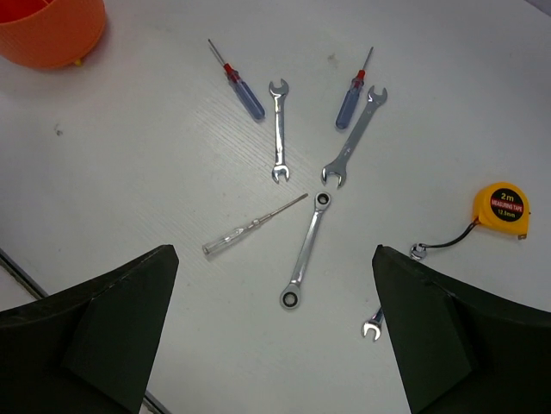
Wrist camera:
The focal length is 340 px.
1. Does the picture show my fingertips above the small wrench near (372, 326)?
yes
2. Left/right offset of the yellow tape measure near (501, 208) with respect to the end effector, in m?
0.258 m right
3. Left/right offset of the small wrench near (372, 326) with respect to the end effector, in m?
0.108 m right
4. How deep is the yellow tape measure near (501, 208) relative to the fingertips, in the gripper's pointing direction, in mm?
167 mm
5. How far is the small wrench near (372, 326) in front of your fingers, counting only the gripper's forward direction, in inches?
2.4 in
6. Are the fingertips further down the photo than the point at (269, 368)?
no
